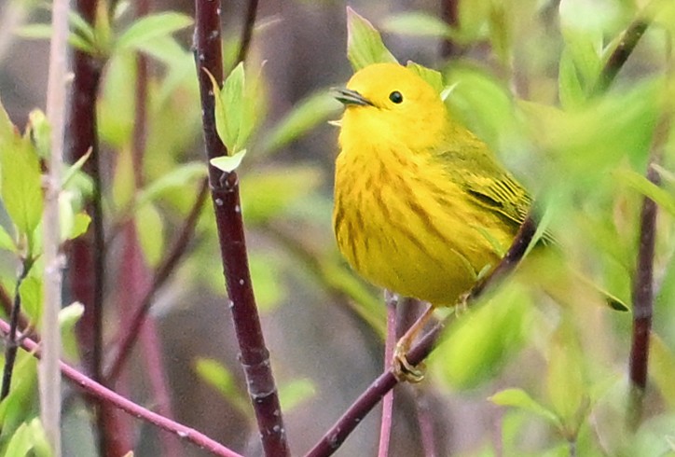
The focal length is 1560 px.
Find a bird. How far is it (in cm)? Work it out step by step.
Pixel: (417, 194)
Edge pixels: (380, 65), (420, 379)
Span in the image = sqrt((420 - 380)**2 + (379 - 65)**2) = 317 px
Actual span ~ 8.3 cm
Depth = focal length * actual span / span in the image = 1560 * 8.3 / 317 = 40.8 cm
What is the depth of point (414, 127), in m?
0.428
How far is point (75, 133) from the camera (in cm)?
39.1
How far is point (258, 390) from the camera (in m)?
0.342
